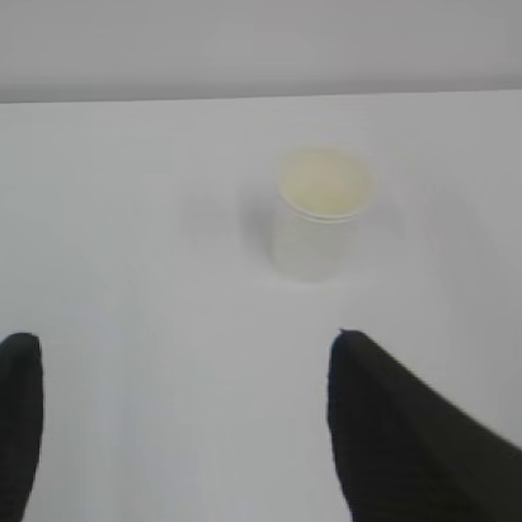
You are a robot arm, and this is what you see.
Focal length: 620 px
The breadth of the cup is about 54mm.
At its longest, the cup measures roughly 100mm.
